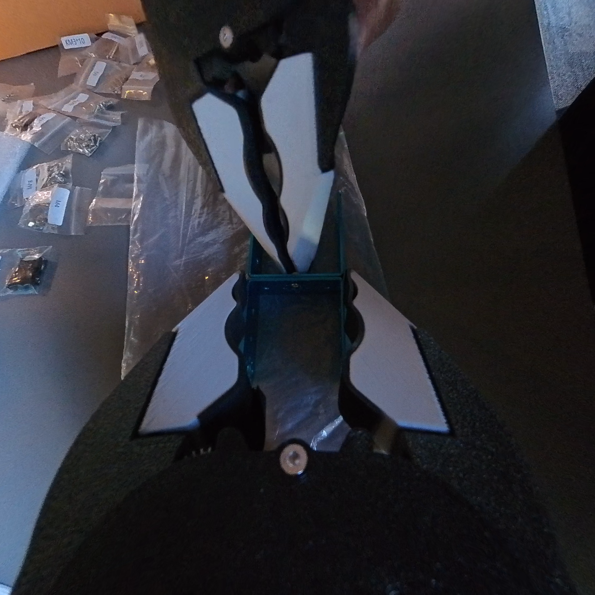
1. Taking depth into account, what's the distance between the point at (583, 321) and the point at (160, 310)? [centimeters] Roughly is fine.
about 26cm
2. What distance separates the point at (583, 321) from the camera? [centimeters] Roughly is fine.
about 14cm
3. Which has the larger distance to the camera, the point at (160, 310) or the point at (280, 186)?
the point at (160, 310)
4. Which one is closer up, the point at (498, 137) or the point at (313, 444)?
the point at (313, 444)
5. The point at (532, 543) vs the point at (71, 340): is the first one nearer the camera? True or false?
true
